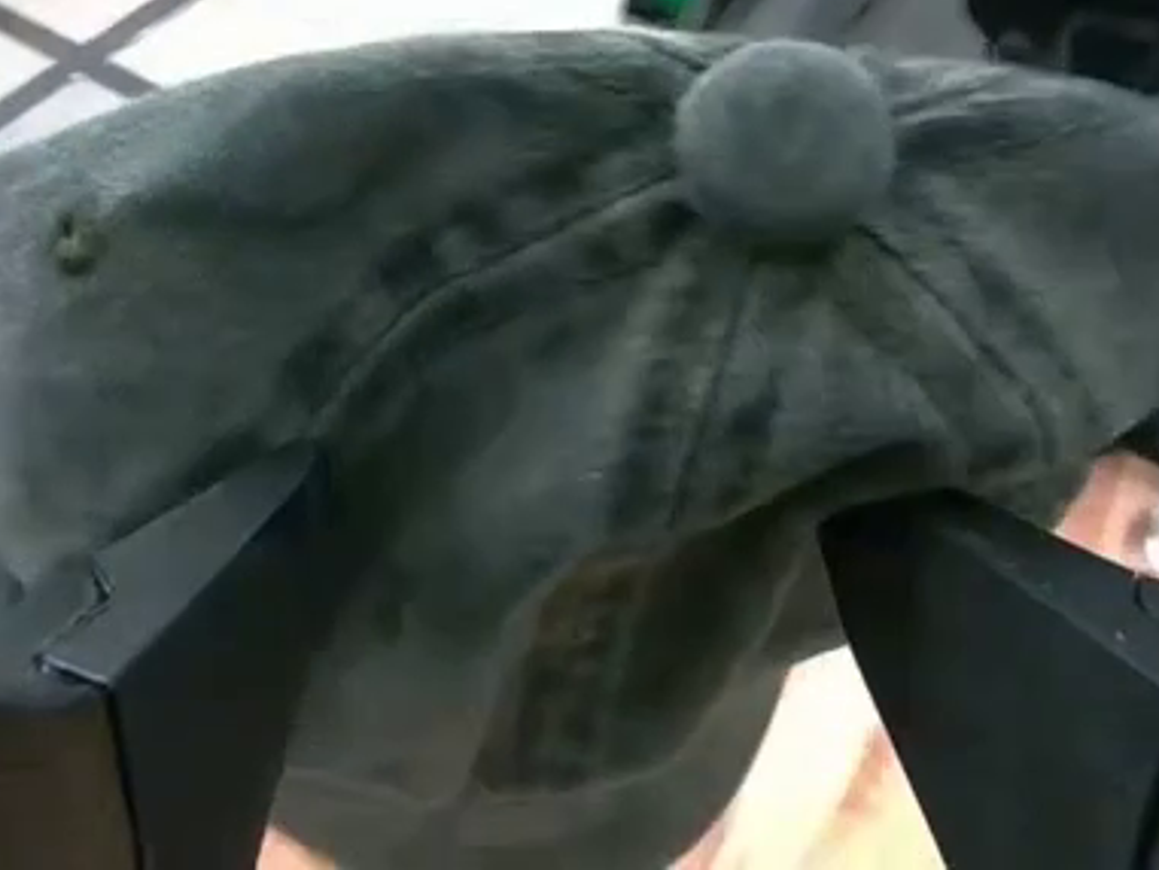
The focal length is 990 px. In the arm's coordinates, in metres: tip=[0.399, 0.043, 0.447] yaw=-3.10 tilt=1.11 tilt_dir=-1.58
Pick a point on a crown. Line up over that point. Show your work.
Crown: at (664, 384)
Going straight down, the gripper lands at: (578, 501)
Gap right in the image ≈ 0.004 m
Gap up in the image ≈ -0.003 m
Image right, in the arm's axes = (cos(yaw), sin(yaw)) = (cos(-3.10), sin(-3.10)) = (-0.999, -0.042)
Image up, in the arm's axes = (-sin(yaw), cos(yaw)) = (0.042, -0.999)
Move = gap right · image right + gap up · image up = 0.004 · (-0.999, -0.042) + (-0.003) · (0.042, -0.999) = (-0.004, 0.003) m
New position = tip + move = (0.399, 0.043) + (-0.004, 0.003) = (0.395, 0.046) m
Distance to move = √((-0.004)² + 0.003²) = 0.005 m
Lined up before the move (within 0.02 m)? 0.005 < 0.02, so yes
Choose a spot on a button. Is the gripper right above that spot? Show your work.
Button: at (786, 120)
Going straight down, the gripper lands at: (578, 501)
Gap right in the image ≈ 0.013 m
Gap up in the image ≈ 0.012 m
Image right, in the arm's axes = (cos(yaw), sin(yaw)) = (cos(-3.10), sin(-3.10)) = (-0.999, -0.042)
Image up, in the arm's axes = (-sin(yaw), cos(yaw)) = (0.042, -0.999)
Move = gap right · image right + gap up · image up = 0.013 · (-0.999, -0.042) + 0.012 · (0.042, -0.999) = (-0.012, -0.013) m
New position = tip + move = (0.399, 0.043) + (-0.012, -0.013) = (0.387, 0.030) m
Distance to move = √((-0.012)² + (-0.013)²) = 0.018 m
Lined up (within 0.02 m)? 0.018 < 0.02, so yes
